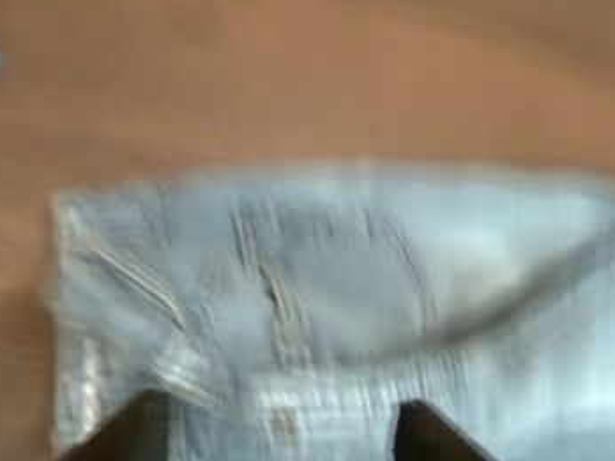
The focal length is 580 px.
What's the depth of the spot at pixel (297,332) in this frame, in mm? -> Roughly 346 mm from the viewpoint.
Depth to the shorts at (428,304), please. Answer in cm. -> Its depth is about 37.6 cm.
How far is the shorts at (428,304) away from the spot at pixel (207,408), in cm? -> Around 15.4 cm, point to point.
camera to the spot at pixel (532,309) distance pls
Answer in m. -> Looks like 0.386 m.
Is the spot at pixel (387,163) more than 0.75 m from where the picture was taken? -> no
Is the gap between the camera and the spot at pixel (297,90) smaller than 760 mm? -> yes
